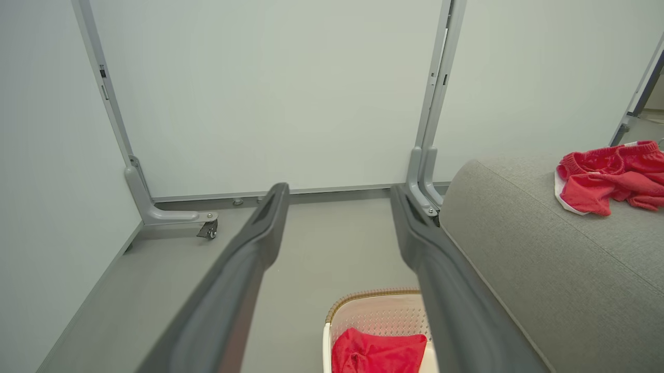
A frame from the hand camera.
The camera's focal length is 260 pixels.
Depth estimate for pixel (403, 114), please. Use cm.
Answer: 88.8
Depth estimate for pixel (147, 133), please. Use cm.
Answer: 74.9
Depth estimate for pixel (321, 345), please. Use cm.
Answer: 54.9
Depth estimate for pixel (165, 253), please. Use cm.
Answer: 75.2
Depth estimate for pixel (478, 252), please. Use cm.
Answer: 58.0
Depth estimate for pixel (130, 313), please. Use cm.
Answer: 58.6
